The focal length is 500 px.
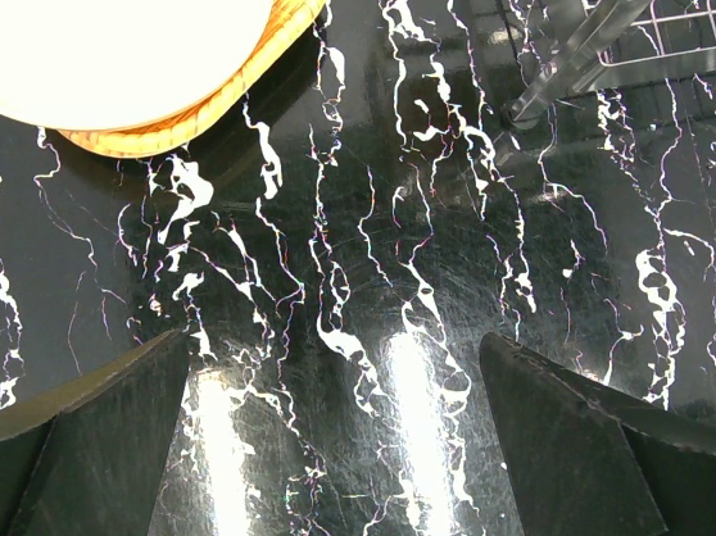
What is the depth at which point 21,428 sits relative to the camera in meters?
0.07

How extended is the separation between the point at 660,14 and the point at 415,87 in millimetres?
195

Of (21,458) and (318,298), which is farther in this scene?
(318,298)

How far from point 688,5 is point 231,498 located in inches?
18.49

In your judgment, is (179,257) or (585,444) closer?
(585,444)

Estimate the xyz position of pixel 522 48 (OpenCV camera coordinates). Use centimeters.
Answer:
(11.7, -15.6, 36.0)

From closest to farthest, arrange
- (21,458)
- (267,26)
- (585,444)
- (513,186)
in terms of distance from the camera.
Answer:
(21,458)
(585,444)
(267,26)
(513,186)

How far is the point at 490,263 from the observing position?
1.095ft

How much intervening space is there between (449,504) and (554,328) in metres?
0.13

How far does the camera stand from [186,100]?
26.6cm

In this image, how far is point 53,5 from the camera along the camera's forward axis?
0.946 feet

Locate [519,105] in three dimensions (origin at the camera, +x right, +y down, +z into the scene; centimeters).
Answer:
(10.5, -10.6, 33.1)

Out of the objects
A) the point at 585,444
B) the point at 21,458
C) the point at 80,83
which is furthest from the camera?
the point at 80,83

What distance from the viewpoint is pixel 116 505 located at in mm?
98

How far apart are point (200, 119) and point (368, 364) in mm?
178

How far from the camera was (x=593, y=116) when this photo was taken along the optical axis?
358mm

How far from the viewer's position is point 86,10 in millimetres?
291

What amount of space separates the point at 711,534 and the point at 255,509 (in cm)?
28.1

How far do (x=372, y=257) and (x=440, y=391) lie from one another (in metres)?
0.10

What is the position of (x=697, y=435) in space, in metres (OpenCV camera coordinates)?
(0.052, 0.026, 0.076)

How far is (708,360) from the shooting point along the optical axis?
0.34 meters

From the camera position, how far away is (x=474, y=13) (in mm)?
361

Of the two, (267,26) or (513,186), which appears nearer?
(267,26)
